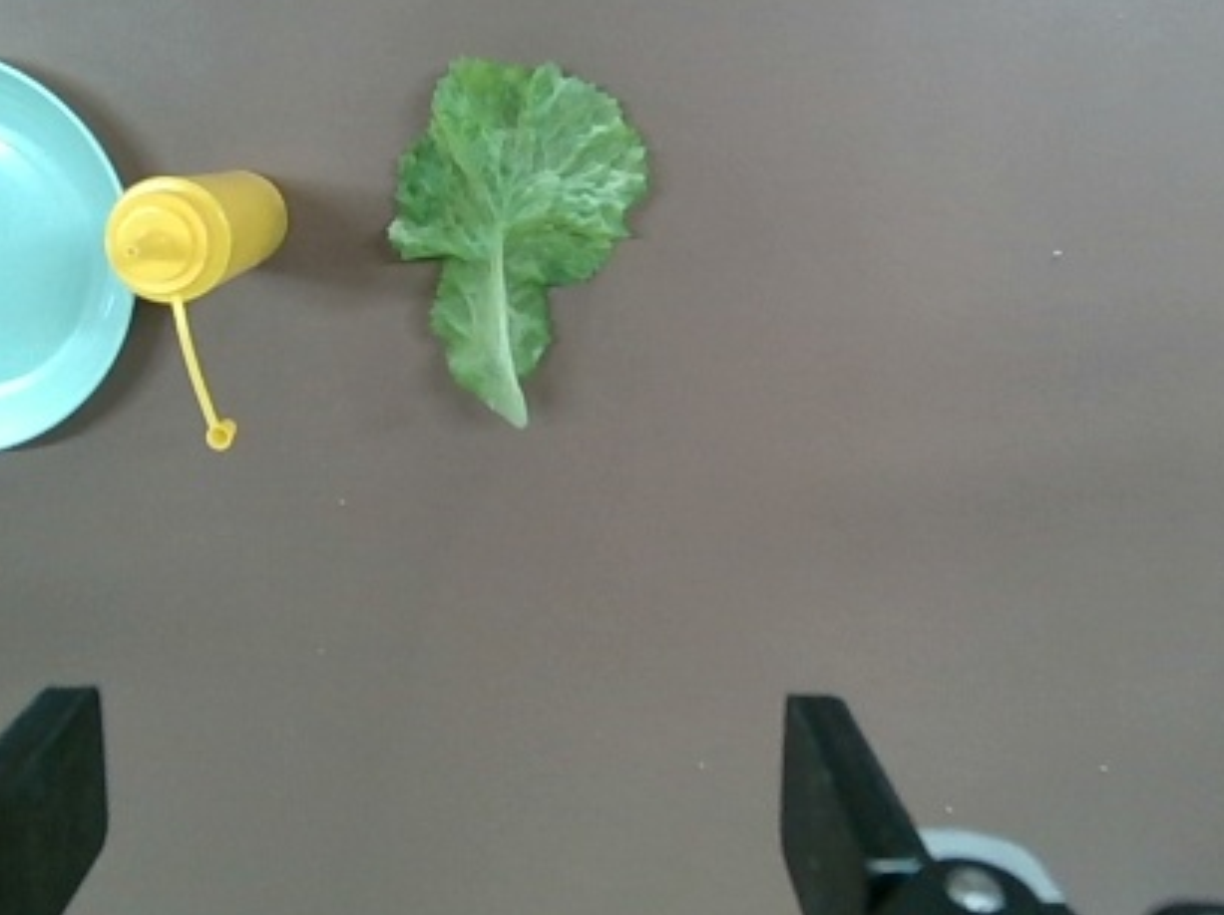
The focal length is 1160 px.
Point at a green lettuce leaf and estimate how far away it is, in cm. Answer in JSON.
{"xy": [528, 174], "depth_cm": 55.1}
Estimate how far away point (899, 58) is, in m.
0.561
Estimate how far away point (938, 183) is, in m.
0.571
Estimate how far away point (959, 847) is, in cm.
62.2
